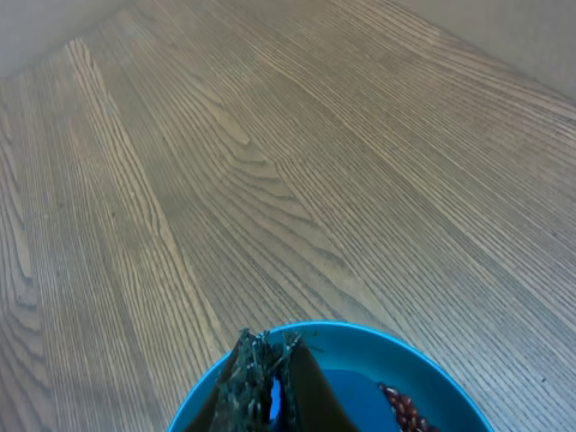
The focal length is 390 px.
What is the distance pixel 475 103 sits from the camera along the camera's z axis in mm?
377

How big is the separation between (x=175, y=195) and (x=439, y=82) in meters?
0.304

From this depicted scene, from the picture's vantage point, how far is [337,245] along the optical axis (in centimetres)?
34.1

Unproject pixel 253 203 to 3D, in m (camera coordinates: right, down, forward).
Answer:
(-0.034, -0.013, 0.389)

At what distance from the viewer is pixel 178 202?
1.370ft

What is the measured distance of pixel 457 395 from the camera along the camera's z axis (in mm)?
174

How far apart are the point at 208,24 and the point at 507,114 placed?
44.4cm

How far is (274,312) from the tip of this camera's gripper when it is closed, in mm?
235

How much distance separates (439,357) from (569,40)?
0.282 metres

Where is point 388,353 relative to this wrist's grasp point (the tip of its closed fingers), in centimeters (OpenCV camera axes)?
(5.3, 3.6, 10.6)

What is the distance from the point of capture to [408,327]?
0.291m

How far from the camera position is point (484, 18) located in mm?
388

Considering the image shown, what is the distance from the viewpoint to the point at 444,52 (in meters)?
0.424

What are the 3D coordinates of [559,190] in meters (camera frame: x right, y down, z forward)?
(0.218, -0.021, 0.312)

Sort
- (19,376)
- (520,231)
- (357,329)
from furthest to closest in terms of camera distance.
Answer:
(19,376)
(520,231)
(357,329)

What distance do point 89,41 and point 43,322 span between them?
51.3 cm

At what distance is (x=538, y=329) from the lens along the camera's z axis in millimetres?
268

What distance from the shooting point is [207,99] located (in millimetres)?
494

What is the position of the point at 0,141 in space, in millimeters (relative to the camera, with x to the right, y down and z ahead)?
(-443, -116, 587)

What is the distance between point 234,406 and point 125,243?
385mm

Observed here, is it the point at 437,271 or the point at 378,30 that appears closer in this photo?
the point at 437,271

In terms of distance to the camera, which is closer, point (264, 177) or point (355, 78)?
point (264, 177)

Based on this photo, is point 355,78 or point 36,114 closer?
point 355,78

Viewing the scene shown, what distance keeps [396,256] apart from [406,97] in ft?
0.591

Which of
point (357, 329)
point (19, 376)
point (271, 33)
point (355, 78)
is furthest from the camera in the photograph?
point (271, 33)

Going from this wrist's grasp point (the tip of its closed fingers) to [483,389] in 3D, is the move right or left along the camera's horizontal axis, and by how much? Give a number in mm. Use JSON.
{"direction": "right", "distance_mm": 131}

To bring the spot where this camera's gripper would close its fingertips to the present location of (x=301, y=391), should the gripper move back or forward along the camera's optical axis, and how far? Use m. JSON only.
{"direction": "back", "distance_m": 0.029}
